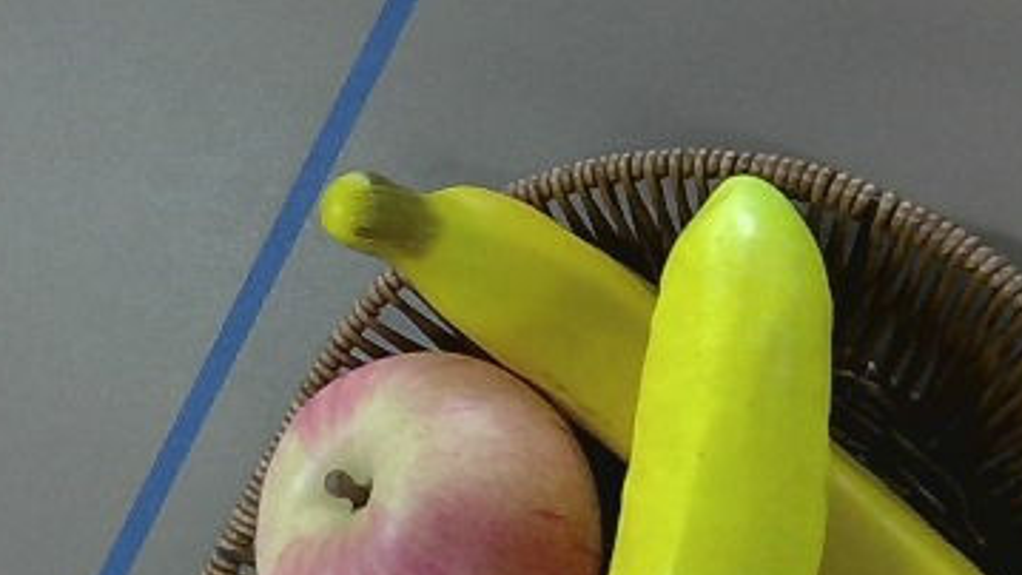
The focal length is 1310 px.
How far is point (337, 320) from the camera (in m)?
0.406
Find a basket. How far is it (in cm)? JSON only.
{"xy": [980, 402], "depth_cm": 30.2}
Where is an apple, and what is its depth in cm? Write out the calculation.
Location: (428, 522)
Endpoints: (257, 523), (599, 523)
Apparent size = 599 − 257 = 342 px
Real size ≈ 8.2 cm
Depth = focal length × real size / apparent size = 1310 × 8.2 / 342 = 31.4 cm
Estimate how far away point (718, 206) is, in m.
0.291
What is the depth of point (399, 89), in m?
0.406
